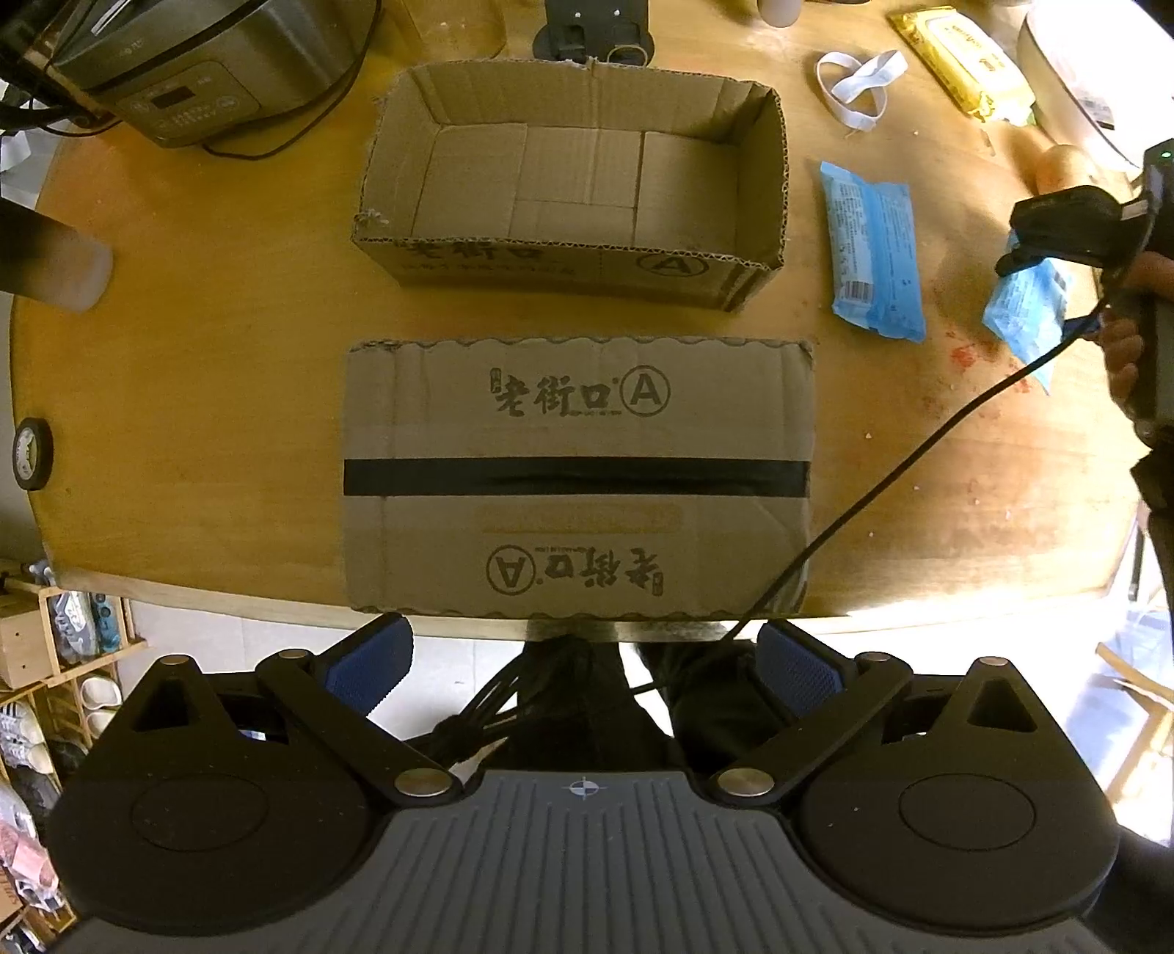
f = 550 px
From the camera's view, which side of the packet at (1023, 316) should you push, right or left, to slide it toward the flat cardboard lid?
1) right
2) left
1) right

If the packet at (1023, 316) and the flat cardboard lid are sorted by x with reverse=False, which ends up last, the flat cardboard lid or the packet at (1023, 316)?
1) the flat cardboard lid
2) the packet
2) the packet

